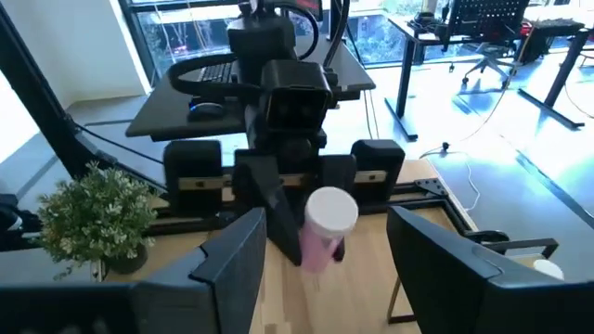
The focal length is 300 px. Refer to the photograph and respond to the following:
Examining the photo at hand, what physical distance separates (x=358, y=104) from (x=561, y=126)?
1735 millimetres

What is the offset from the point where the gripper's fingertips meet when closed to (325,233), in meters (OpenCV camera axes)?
(0.000, 0.014, 0.039)

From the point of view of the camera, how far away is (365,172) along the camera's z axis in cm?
24.5

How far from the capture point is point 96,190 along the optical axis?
487mm

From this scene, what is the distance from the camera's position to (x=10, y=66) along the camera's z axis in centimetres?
43.1

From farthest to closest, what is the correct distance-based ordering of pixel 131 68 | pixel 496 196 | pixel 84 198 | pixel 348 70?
pixel 131 68 > pixel 496 196 > pixel 348 70 > pixel 84 198

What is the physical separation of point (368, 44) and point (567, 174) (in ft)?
7.760

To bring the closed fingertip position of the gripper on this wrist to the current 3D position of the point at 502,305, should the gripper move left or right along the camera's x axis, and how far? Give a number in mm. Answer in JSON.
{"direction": "right", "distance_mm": 26}

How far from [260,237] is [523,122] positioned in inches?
127.63

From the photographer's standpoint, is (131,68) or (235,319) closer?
(235,319)

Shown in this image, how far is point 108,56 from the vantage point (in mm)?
3274

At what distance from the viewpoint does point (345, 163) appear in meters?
0.230

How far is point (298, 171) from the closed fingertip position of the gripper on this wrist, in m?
0.123

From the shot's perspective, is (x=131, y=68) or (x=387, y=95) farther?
(x=131, y=68)

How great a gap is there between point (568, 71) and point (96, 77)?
15.436ft

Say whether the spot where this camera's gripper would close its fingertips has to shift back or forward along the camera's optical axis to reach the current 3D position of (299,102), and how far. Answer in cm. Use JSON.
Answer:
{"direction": "forward", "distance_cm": 10.8}

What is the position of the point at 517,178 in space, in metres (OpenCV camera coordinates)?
(1.484, 0.077, 2.066)

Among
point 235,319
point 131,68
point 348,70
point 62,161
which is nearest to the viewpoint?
point 235,319

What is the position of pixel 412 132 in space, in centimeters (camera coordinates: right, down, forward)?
(92.7, -29.8, 254.3)

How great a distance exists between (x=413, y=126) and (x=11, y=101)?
3549 mm

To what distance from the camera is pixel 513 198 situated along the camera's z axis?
192.0 centimetres

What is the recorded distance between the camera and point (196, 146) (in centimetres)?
20.3

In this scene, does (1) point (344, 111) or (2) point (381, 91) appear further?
(2) point (381, 91)

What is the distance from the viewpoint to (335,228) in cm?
14.6

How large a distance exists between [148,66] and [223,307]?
13.741ft

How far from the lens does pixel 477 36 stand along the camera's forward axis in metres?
1.991

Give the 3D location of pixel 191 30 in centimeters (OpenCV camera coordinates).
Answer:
(-132.3, -163.5, 356.1)
